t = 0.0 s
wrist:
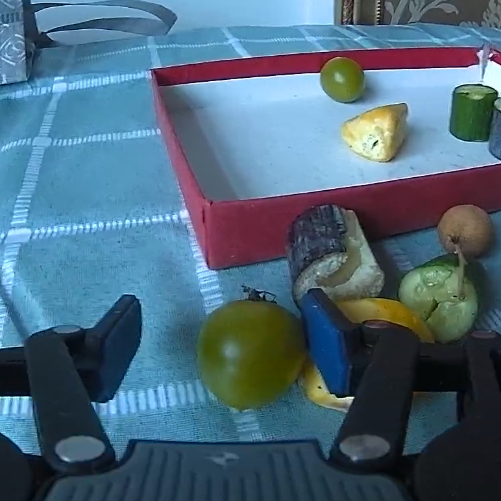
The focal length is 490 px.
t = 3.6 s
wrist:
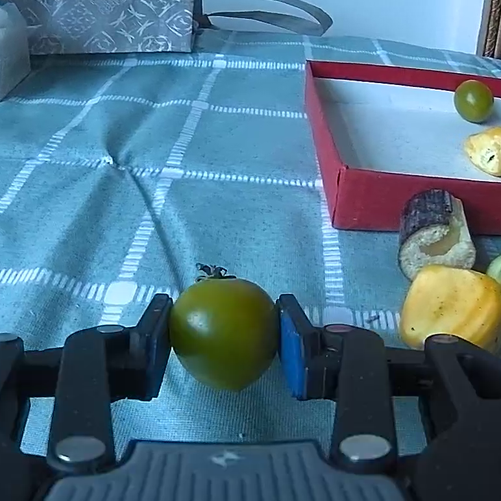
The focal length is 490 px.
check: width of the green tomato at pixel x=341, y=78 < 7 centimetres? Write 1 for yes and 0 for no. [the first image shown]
1
